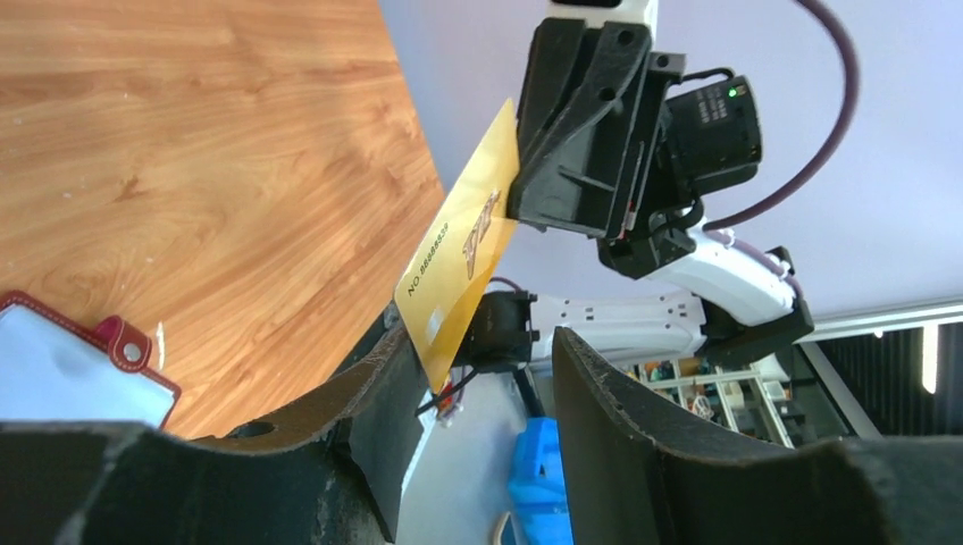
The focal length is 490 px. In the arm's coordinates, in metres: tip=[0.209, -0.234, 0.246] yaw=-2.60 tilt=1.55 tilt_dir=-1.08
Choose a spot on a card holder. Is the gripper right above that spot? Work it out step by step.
Card holder: at (78, 375)
Spot straight below the gripper: (14, 430)
Gap right in the picture ≈ 0.009 m
Gap up in the picture ≈ 0.030 m
Picture right, in the arm's axes = (cos(yaw), sin(yaw)) = (cos(-2.60), sin(-2.60)) = (-0.857, -0.516)
Picture up, in the arm's axes = (-sin(yaw), cos(yaw)) = (0.516, -0.857)
Move = gap right · picture right + gap up · picture up = 0.009 · (-0.857, -0.516) + 0.030 · (0.516, -0.857) = (0.008, -0.030) m
New position = tip + move = (0.209, -0.234) + (0.008, -0.030) = (0.217, -0.264) m
Length of the move = √(0.008² + (-0.030)²) = 0.031 m
Lined up (within 0.02 m)? 0.031 ≥ 0.02, so no
